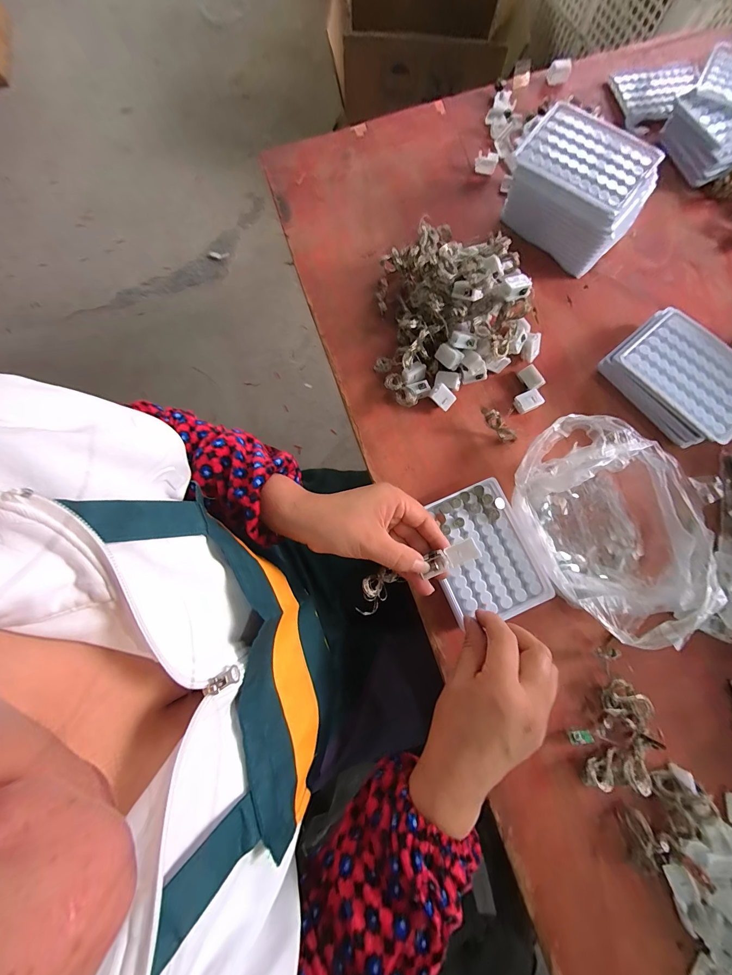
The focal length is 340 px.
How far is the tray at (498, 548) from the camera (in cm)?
34.2
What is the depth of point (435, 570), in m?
0.299
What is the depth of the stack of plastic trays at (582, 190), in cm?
39.5
